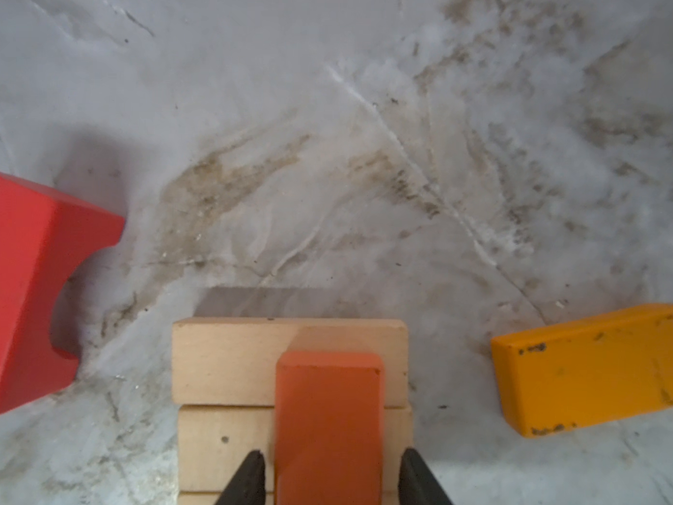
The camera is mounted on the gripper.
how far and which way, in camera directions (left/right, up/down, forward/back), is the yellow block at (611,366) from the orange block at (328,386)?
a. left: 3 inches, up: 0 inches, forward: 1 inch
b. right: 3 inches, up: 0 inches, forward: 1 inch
b
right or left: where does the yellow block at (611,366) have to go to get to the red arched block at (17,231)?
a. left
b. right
a
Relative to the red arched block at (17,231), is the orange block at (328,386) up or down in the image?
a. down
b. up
a
